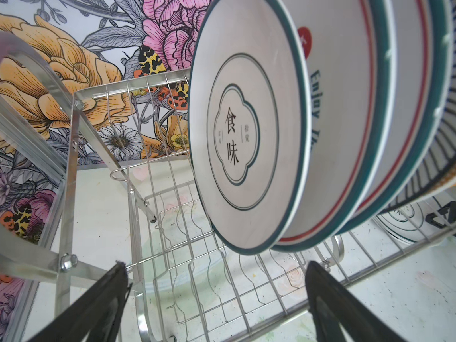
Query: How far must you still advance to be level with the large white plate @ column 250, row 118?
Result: 3 in
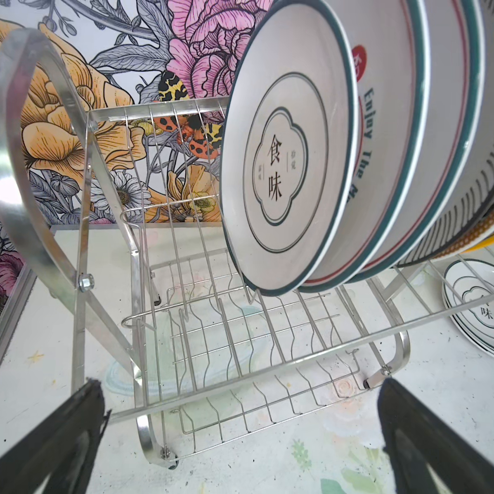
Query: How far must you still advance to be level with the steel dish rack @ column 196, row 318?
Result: 13 in
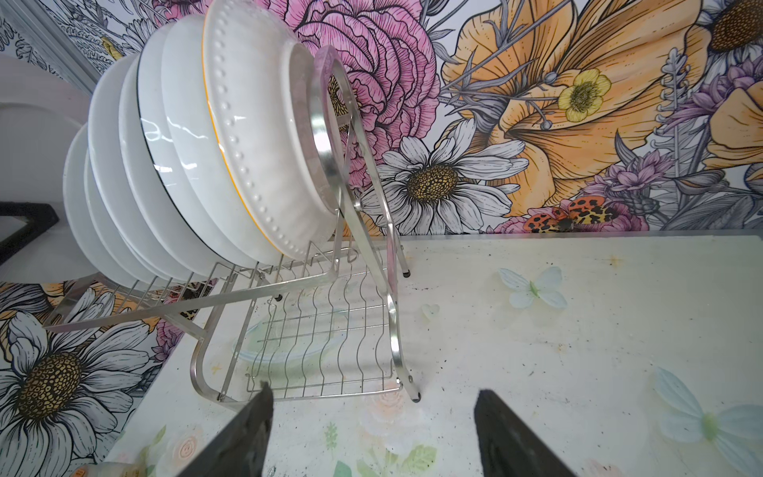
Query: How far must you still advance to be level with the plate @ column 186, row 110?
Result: 5 in
